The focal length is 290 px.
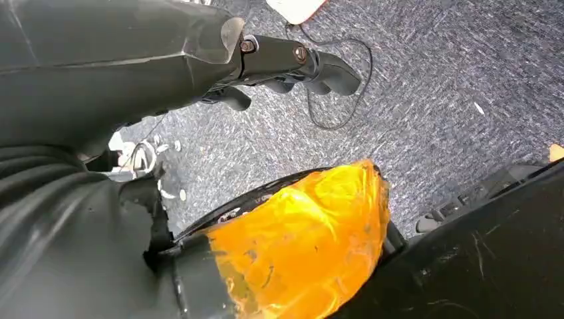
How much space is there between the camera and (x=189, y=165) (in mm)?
1099

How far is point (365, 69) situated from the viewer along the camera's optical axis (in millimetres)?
633

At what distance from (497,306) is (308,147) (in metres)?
0.668

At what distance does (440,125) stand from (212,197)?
2.474 ft

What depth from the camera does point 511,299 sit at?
7.9cm

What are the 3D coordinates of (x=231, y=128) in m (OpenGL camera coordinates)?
(-0.182, 0.106, -0.937)

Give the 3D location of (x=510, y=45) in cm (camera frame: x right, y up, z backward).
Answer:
(36.8, 19.0, -46.2)

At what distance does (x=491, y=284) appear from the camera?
0.080 metres

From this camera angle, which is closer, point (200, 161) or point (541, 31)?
point (541, 31)

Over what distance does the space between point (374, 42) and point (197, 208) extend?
81.7cm

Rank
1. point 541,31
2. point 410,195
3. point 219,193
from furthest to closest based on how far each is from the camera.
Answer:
1. point 219,193
2. point 410,195
3. point 541,31

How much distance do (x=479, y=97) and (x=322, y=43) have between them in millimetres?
373

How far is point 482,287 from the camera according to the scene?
78 mm

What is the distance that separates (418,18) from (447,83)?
14.7cm

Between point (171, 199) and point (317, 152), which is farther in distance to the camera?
point (171, 199)

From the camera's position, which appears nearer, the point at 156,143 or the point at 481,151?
the point at 481,151

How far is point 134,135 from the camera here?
1.406m

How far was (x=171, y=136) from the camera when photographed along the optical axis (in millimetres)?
1176

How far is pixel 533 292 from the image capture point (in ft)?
0.267

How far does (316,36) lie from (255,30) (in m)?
0.237

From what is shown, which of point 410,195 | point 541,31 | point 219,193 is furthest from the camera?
point 219,193

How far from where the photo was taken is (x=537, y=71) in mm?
441

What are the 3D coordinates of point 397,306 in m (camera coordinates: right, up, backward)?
(0.028, -0.037, -0.072)
